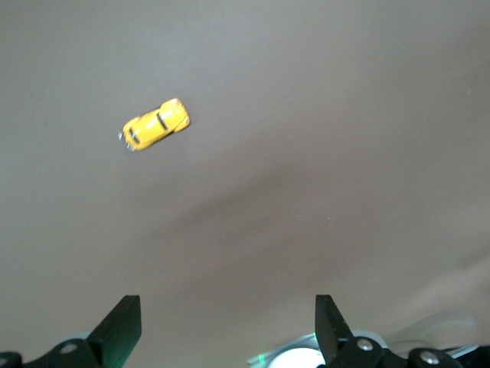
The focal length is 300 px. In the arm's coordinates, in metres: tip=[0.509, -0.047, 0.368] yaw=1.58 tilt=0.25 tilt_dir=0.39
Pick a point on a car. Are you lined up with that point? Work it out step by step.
Car: at (155, 124)
Going straight down, the gripper lands at: (220, 155)
Gap right in the picture ~ -0.098 m
Gap up in the picture ~ 0.061 m
Picture right, in the arm's axes = (cos(yaw), sin(yaw)) = (cos(1.58), sin(1.58)) = (-0.009, 1.000)
Picture up, in the arm's axes = (-sin(yaw), cos(yaw)) = (-1.000, -0.009)
Move = gap right * picture right + gap up * picture up = -0.098 * (-0.009, 1.000) + 0.061 * (-1.000, -0.009) = (-0.060, -0.099) m
Target = tip + move = (0.509, -0.047) + (-0.060, -0.099) = (0.449, -0.146) m
Length of the move = sqrt((-0.060)**2 + (-0.099)**2) = 0.116 m
Lined up (within 0.02 m)? 0.116 >= 0.02, so no
